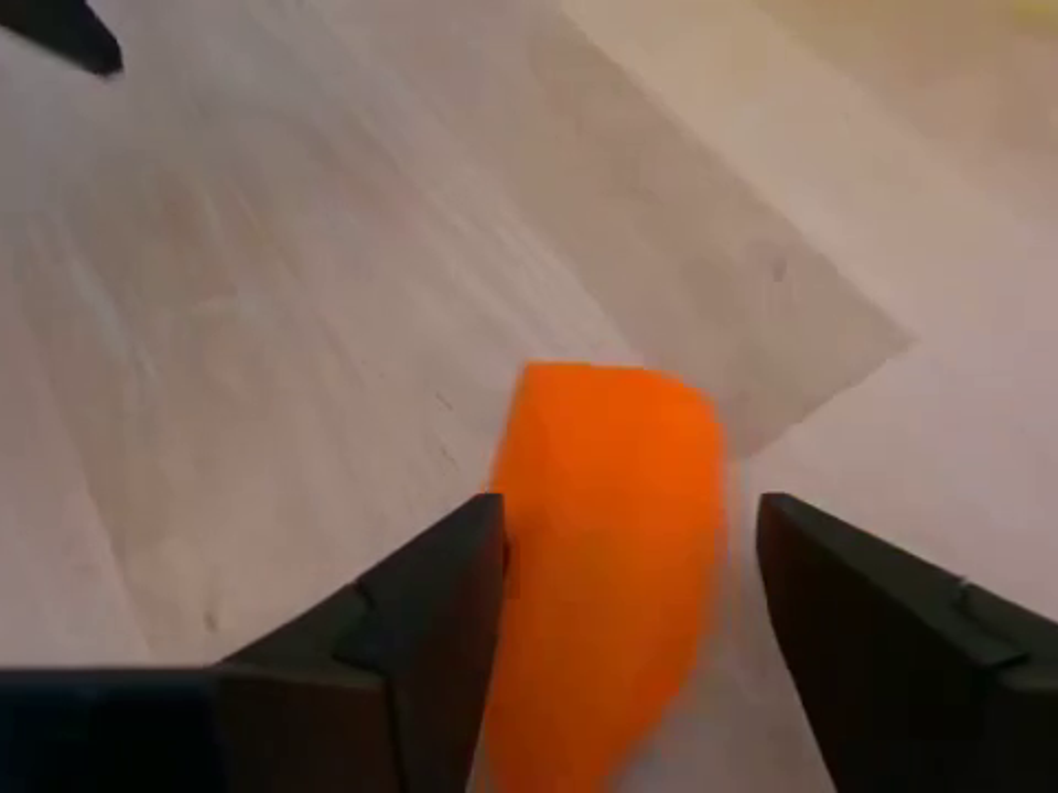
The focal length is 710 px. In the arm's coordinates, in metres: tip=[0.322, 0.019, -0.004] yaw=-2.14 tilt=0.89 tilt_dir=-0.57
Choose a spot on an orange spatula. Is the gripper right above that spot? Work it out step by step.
Orange spatula: at (611, 529)
Where the gripper would land: (626, 530)
Error right in the picture ≈ -0.002 m
Error up in the picture ≈ 0.000 m
Picture right, in the arm's axes = (cos(yaw), sin(yaw)) = (cos(-2.14), sin(-2.14)) = (-0.539, -0.842)
Picture up, in the arm's axes = (-sin(yaw), cos(yaw)) = (0.842, -0.539)
Move = error right × picture right + error up × picture up = -0.002 × (-0.539, -0.842) + 0.000 × (0.842, -0.539) = (0.001, 0.002) m
Target = tip + move = (0.322, 0.019) + (0.001, 0.002) = (0.323, 0.021) m
Distance to move = √(0.001² + 0.002²) = 0.002 m
Lined up (within 0.02 m)? 0.002 < 0.02, so yes
